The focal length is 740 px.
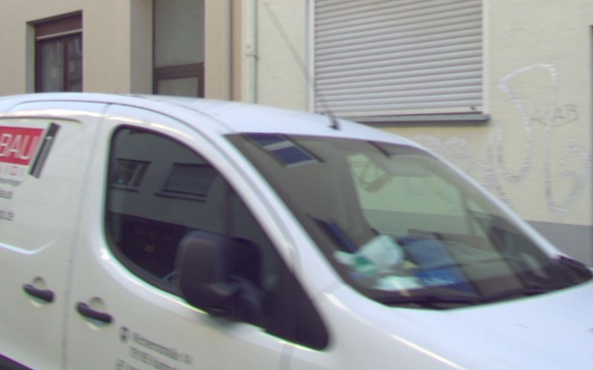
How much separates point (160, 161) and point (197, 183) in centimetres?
32

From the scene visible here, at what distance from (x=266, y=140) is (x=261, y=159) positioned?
0.46 feet

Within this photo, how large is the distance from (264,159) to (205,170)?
1.04m

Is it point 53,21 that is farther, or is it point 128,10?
point 53,21

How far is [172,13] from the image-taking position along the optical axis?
9.96 meters

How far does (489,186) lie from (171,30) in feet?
23.7

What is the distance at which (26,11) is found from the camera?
11.4 metres

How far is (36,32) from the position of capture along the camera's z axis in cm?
1153

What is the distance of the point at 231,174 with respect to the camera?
338cm

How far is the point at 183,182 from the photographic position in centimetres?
333

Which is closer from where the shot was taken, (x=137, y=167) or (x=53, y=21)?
(x=137, y=167)

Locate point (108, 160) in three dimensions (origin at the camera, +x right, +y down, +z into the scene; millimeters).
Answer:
(-711, -95, 2848)

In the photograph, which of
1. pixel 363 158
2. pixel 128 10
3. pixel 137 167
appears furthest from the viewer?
pixel 128 10

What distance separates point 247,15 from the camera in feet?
26.3

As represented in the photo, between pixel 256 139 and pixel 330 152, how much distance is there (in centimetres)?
31

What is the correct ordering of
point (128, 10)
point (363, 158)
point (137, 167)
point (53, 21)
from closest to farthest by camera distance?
point (363, 158)
point (137, 167)
point (128, 10)
point (53, 21)

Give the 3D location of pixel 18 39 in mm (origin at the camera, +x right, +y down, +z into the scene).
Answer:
(-4345, -2234, 11652)

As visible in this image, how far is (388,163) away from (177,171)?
2.69ft

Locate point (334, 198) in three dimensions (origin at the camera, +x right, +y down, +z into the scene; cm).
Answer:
(20, 7, 389)

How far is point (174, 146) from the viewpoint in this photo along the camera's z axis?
103 inches

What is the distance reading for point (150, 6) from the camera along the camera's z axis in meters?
9.76

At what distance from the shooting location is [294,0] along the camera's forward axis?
757 cm
